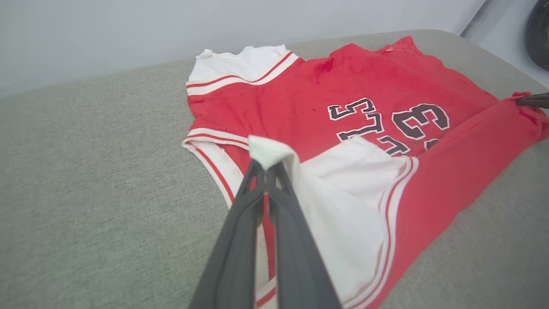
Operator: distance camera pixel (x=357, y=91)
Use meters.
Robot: 0.281
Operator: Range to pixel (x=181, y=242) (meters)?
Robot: 0.155
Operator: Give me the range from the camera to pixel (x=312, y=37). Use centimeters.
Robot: 60.6
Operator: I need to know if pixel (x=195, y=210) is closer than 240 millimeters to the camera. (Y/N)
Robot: Y.
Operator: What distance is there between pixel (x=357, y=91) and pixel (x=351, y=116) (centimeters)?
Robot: 5.6
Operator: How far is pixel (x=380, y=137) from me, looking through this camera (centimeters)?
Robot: 23.2
